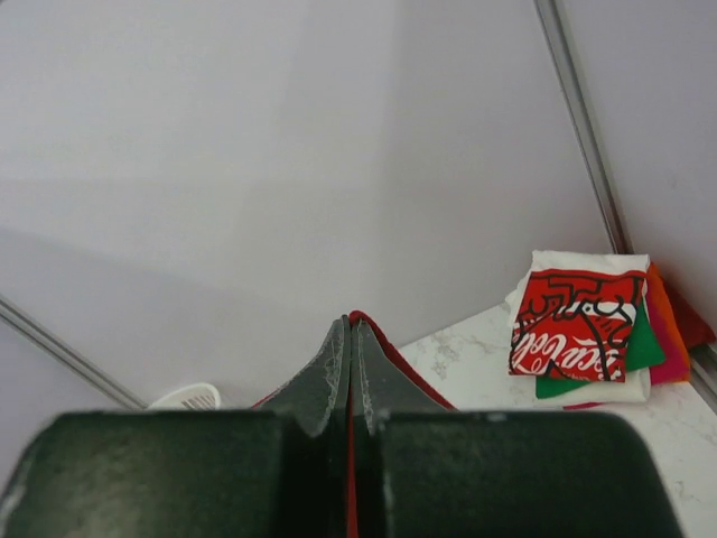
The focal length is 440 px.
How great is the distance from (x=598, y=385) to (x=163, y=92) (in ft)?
2.73

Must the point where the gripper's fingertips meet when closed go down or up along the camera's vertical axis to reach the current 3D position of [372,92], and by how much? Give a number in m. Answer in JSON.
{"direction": "up", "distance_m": 0.314}

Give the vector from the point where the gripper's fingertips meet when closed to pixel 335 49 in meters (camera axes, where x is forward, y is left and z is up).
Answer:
(0.535, 0.031, 0.366)

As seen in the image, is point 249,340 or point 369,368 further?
point 249,340

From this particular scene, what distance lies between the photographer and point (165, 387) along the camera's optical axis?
1119mm

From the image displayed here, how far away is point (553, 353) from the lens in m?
0.68

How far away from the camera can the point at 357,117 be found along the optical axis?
2.436 ft

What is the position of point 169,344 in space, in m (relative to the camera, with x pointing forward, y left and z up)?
(1.035, 0.443, -0.177)

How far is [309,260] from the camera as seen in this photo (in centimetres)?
90.3

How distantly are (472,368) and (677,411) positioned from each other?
342 mm

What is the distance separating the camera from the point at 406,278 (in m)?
0.93

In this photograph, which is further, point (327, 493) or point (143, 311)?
point (143, 311)

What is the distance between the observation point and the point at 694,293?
0.66 meters

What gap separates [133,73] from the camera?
70.2cm

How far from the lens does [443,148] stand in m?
0.77

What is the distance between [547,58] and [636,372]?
497 mm

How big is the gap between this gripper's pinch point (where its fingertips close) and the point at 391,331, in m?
0.88

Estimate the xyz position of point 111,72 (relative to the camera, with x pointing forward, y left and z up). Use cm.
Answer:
(70.1, 39.6, 32.0)

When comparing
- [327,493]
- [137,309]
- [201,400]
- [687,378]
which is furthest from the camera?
[201,400]

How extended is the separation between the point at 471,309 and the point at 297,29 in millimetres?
653

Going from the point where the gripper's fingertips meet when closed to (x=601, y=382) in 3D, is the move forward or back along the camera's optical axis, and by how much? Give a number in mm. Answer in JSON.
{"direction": "forward", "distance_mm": 502}

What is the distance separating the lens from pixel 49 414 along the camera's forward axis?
95.9 cm

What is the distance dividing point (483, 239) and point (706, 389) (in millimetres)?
425

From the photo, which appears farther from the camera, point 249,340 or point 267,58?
point 249,340

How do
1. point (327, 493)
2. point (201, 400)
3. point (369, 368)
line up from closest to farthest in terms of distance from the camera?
point (327, 493), point (369, 368), point (201, 400)

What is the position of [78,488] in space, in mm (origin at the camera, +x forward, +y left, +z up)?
(31, 20, -15)
